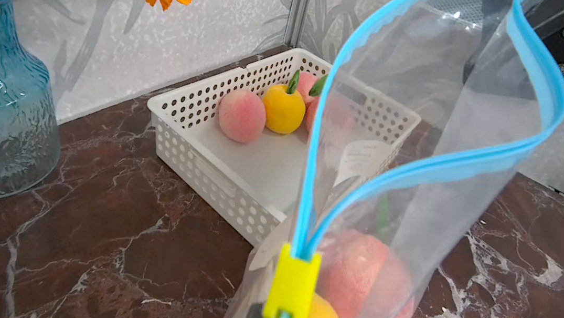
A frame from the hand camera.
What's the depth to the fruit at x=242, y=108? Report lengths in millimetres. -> Maybe 510 millimetres.
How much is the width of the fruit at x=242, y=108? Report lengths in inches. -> Around 2.9 inches across.
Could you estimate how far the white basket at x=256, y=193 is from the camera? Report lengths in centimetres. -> It's about 35.8 centimetres away.
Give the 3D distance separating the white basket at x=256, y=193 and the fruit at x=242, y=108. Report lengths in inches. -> Best guess: 7.0 inches.
